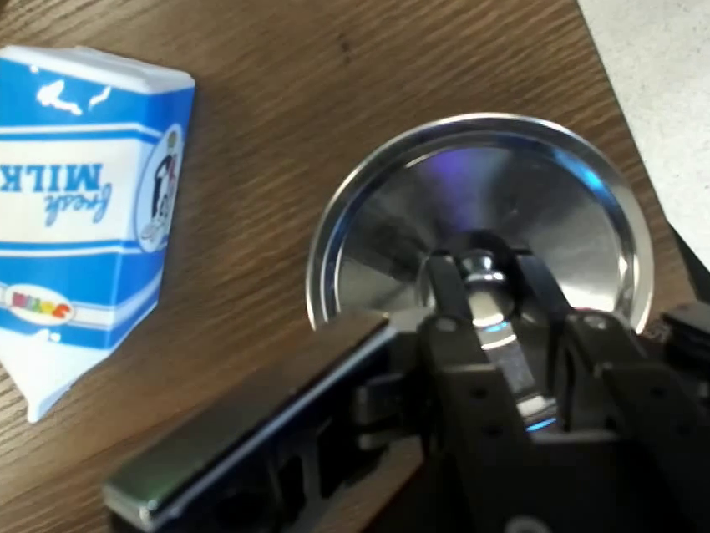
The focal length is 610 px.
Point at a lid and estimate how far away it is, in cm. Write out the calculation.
Pixel: (494, 172)
Opposite edges: (322, 219), (644, 221)
Span in pixels = √((644 - 322)² + (221 - 219)²) = 322 px
Physical span ≈ 9.6 cm
Distance from the camera = focal length · physical span / span in pixels = 610 · 9.6 / 322 = 18.2 cm
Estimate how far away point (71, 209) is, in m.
0.160
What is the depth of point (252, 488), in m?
0.086
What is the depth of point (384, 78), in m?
0.191
